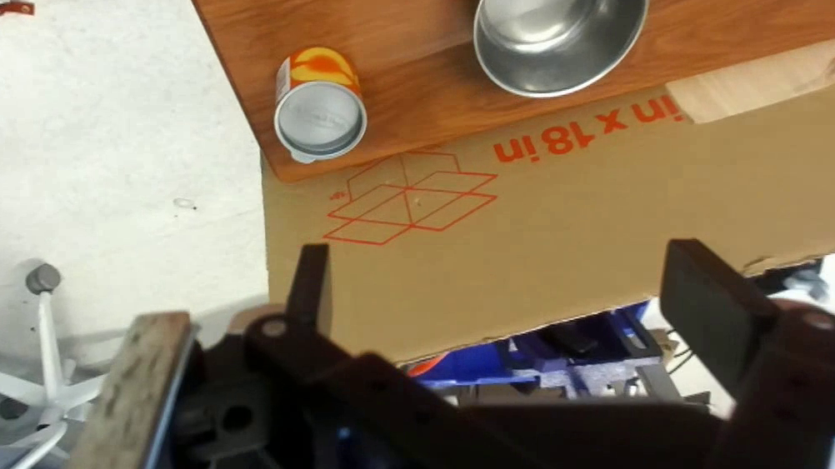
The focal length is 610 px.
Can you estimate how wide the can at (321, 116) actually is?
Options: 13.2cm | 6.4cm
6.4cm
